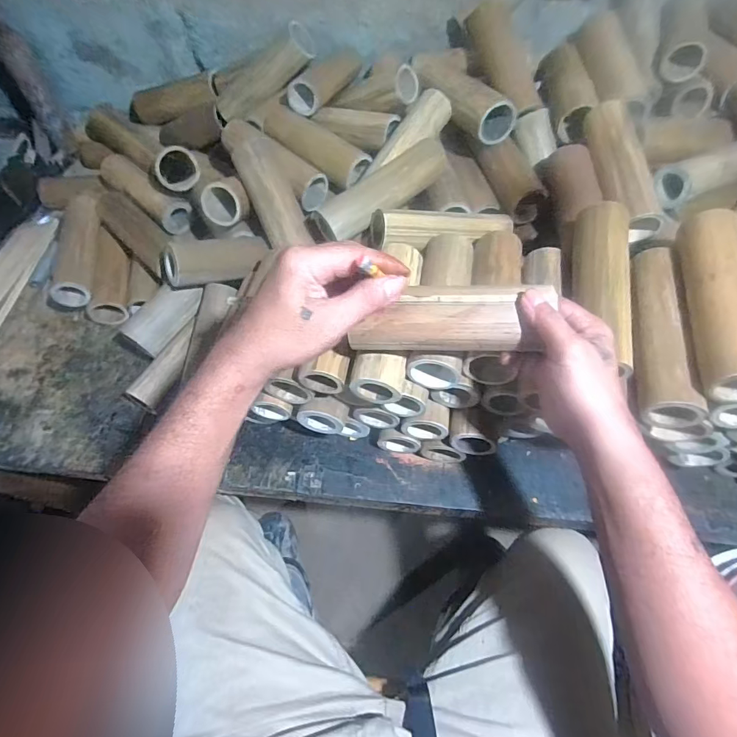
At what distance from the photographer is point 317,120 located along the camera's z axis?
0.670 metres

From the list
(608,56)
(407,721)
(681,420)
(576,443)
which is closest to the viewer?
(576,443)

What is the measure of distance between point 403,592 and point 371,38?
1067 millimetres

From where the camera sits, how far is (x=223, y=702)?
0.435 metres

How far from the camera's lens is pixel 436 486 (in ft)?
1.788

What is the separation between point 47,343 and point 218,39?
60.6 cm

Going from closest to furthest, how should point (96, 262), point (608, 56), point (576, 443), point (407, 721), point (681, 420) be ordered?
point (576, 443), point (681, 420), point (407, 721), point (608, 56), point (96, 262)

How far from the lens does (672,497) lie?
29.9cm

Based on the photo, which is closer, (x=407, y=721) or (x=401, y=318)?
(x=401, y=318)

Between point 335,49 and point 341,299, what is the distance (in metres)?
0.653

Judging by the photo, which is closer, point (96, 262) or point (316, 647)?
point (316, 647)

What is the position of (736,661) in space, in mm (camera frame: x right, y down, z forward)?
(226, 180, 266)

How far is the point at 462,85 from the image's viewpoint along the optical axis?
0.589 meters

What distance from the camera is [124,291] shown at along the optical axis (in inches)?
25.80

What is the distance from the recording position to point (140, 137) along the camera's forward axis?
839 mm

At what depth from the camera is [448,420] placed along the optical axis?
0.501 metres

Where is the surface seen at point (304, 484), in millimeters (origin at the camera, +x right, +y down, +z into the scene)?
(-82, 148, 553)

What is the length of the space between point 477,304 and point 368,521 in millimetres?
772

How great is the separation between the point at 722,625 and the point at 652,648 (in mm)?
46

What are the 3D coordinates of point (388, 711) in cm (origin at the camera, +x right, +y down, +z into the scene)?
(2.1, 36.5, 46.1)

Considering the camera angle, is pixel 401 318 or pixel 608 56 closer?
pixel 401 318

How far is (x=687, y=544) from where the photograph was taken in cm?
29.2

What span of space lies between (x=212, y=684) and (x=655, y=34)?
97.5cm
